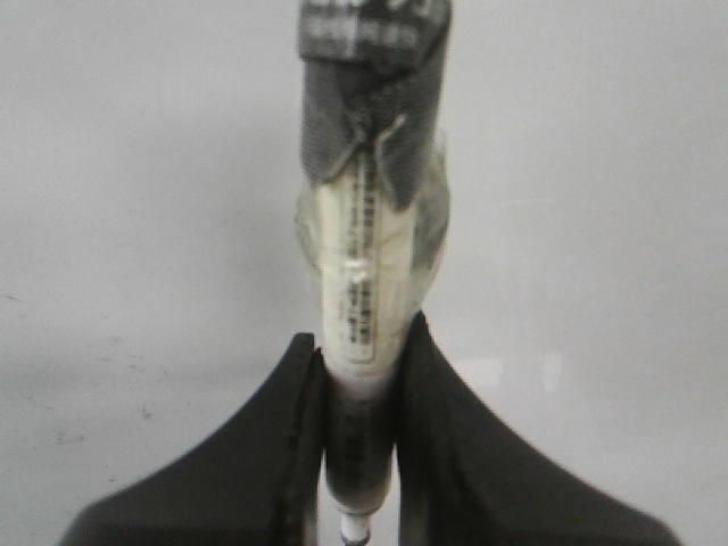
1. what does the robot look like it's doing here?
It seems to be handling a whitish marker-like object over a pale surface.
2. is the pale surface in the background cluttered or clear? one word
Clear
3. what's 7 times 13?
7 times 13 is 91.
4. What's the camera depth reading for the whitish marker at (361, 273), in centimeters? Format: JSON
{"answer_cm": 9.5}
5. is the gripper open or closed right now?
The gripper's dark fingers are closed in around the object between them.
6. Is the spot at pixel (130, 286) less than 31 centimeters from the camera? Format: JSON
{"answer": true}
